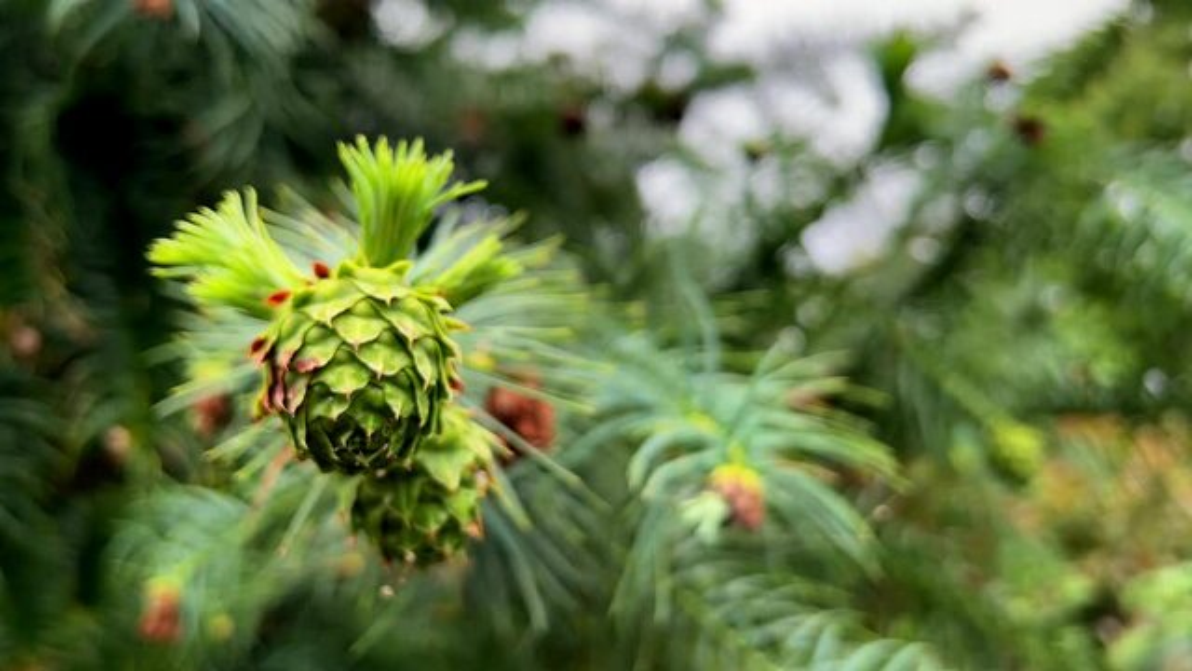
Along the viewing direction, how far away is the green pine cone at column 358, row 368? In centimeters, please. Answer in a sentence. I'd estimate 28 centimetres.
Camera-to-green foliage at column 397, row 194 range? In centimeters, please. Tell me briefly. Roughly 29 centimetres from the viewpoint.
Of the two, the brown cone in background at column 522, row 414 and the conifer sprig at column 226, row 256, which one is farther back? Answer in a sentence. The brown cone in background, it's more distant.
Tell me how far into the scene pixel column 695, row 401 sits, measured from the camera. In centimeters, please. Tell me briefly. 36 centimetres.
